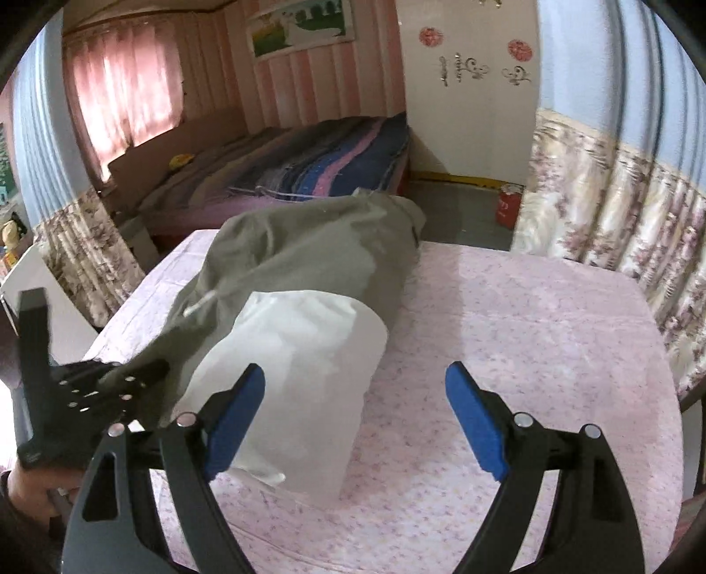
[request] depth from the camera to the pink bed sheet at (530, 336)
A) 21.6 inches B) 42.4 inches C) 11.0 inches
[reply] C)
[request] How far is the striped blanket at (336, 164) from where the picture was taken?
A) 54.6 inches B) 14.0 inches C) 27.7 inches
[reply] A)
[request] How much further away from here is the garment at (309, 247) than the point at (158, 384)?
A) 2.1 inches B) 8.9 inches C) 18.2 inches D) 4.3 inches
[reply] D)
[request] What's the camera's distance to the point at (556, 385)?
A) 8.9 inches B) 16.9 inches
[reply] A)
